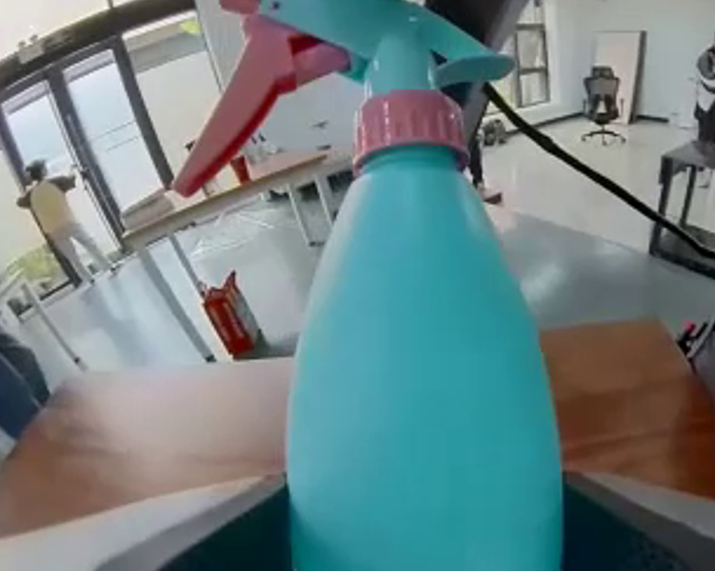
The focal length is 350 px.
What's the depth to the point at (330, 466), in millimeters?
82 mm
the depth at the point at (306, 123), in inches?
166.0 in
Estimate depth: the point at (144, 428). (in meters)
0.427 m
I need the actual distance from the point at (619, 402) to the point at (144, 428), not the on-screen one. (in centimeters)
55.4 cm
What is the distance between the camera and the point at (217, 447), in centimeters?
36.8 cm
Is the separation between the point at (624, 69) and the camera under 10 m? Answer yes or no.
yes
